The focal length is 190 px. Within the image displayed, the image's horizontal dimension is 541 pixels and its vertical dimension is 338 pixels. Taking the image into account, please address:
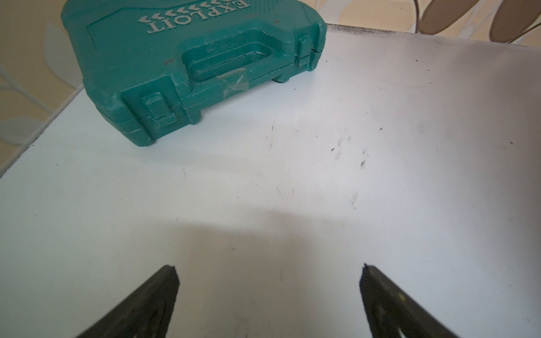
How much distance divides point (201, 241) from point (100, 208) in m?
0.088

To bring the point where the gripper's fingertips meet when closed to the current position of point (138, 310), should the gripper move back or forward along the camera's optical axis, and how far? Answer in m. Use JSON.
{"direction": "back", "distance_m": 0.027}

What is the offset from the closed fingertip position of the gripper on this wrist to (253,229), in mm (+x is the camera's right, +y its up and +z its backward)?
(-13, 6, -53)

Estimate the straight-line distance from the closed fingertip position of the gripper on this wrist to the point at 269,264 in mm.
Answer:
44

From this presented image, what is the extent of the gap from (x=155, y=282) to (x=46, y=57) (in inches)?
12.26

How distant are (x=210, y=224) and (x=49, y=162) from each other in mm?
162

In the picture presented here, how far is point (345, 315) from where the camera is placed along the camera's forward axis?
0.405 feet

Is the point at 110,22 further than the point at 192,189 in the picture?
Yes

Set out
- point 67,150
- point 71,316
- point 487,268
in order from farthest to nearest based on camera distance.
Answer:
1. point 67,150
2. point 487,268
3. point 71,316

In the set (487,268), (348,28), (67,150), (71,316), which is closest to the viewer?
(71,316)

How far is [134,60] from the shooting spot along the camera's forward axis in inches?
6.29

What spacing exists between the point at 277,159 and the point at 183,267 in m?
0.112

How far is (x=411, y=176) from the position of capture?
18.0cm

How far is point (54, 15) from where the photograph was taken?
0.232 m

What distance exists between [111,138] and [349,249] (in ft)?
0.784

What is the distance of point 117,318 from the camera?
62mm

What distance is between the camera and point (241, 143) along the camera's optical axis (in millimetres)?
191

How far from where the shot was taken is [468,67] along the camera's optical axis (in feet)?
0.925

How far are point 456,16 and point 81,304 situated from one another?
0.589m

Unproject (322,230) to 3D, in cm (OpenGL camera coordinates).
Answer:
(4.2, -4.6, -15.0)

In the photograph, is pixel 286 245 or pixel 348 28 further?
pixel 348 28

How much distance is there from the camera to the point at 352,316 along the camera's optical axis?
0.404 ft

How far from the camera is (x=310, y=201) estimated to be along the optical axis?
16.2cm

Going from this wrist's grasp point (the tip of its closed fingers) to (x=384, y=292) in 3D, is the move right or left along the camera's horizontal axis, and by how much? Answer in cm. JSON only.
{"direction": "right", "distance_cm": 4.6}

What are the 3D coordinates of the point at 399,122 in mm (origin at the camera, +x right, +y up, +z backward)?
(149, 50, -216)

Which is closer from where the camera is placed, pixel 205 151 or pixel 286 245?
pixel 286 245

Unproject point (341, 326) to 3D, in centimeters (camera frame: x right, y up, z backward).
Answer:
(4.6, -9.4, -12.1)
